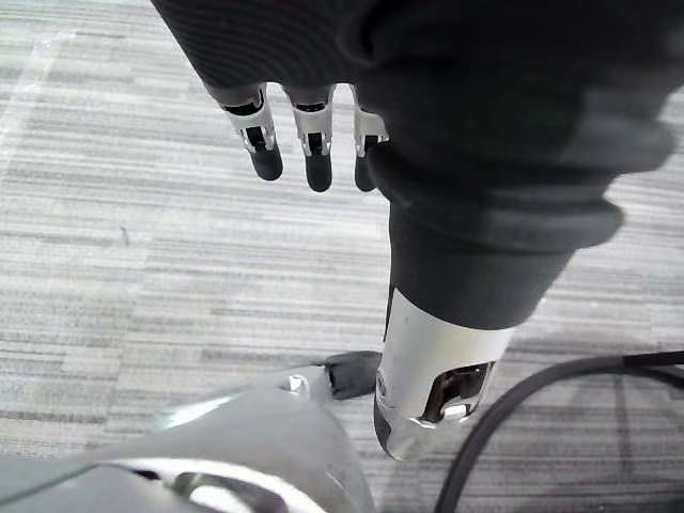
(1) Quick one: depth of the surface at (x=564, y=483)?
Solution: Approx. 50.0 centimeters
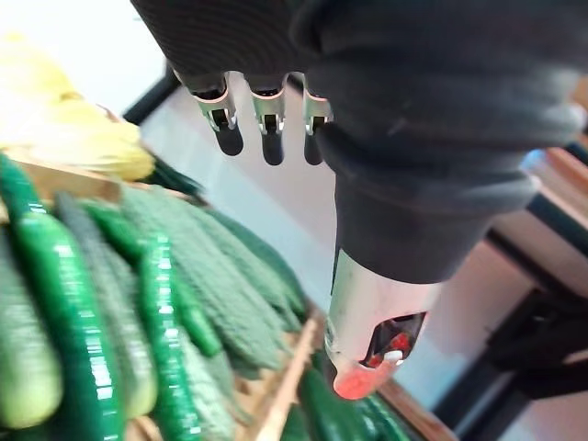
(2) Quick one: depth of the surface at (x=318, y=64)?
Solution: Approx. 5.8 centimeters
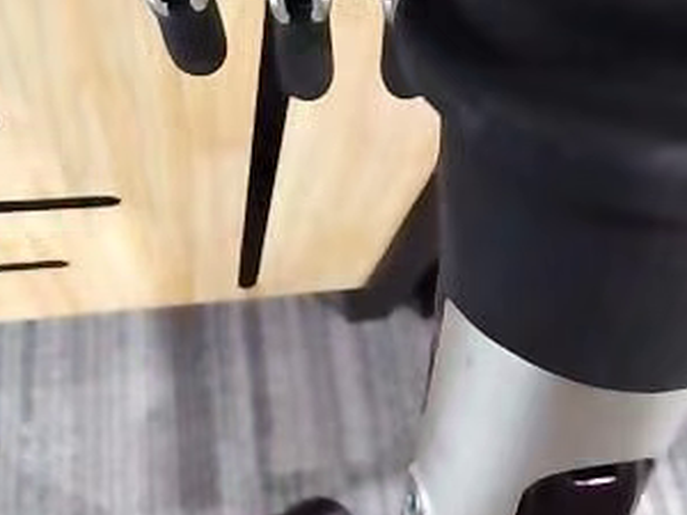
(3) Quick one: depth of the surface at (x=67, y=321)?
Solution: Approx. 65.0 centimeters
